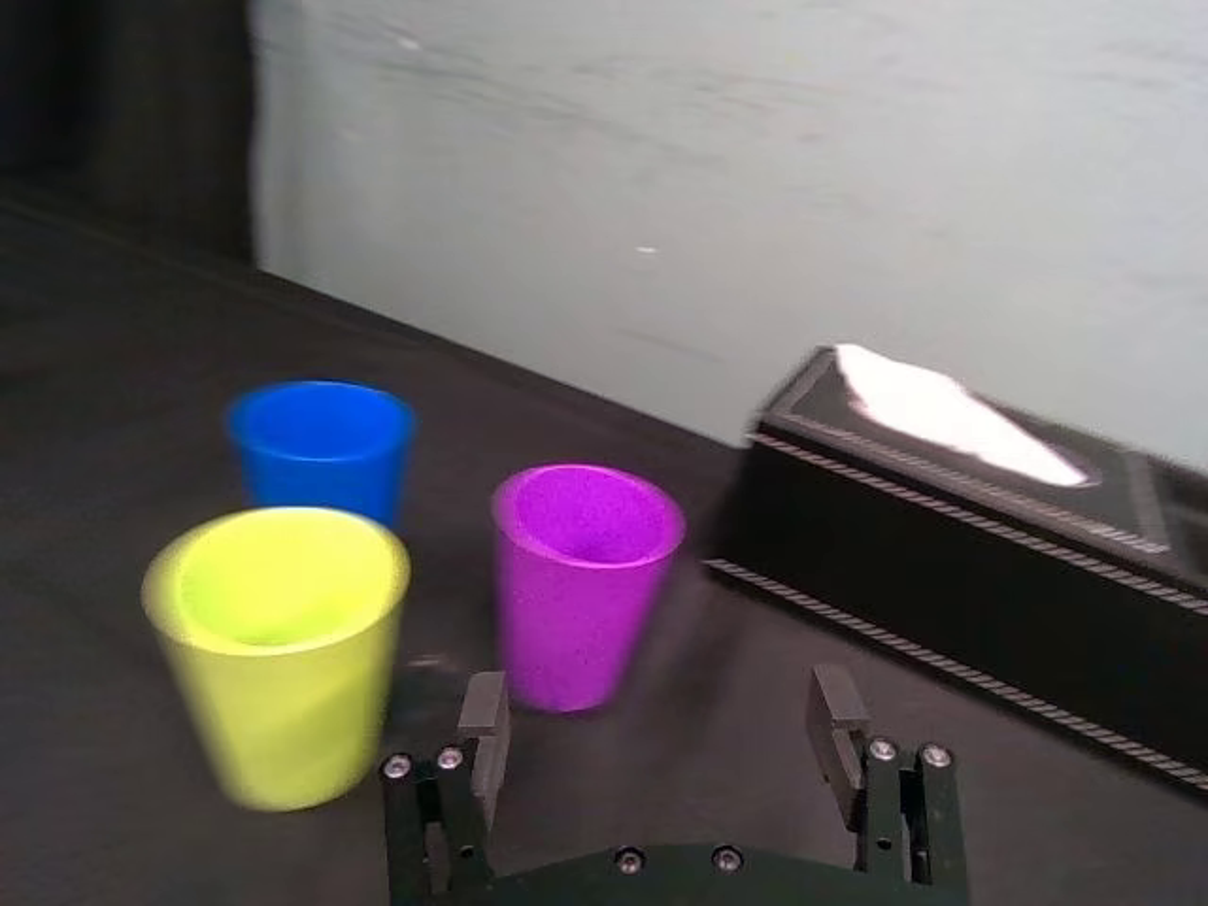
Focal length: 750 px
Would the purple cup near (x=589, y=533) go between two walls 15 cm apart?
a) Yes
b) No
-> a
